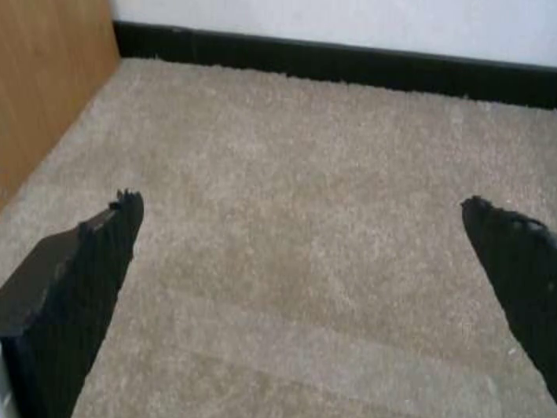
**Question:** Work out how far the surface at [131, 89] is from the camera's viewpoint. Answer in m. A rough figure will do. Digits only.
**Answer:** 0.60

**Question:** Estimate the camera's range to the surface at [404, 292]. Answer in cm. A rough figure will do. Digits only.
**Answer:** 38

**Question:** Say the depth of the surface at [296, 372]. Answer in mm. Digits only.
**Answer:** 330

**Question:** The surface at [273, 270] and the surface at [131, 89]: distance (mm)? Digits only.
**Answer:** 357

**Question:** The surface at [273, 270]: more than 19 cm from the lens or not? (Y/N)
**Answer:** Y

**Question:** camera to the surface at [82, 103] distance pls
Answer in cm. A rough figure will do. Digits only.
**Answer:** 58

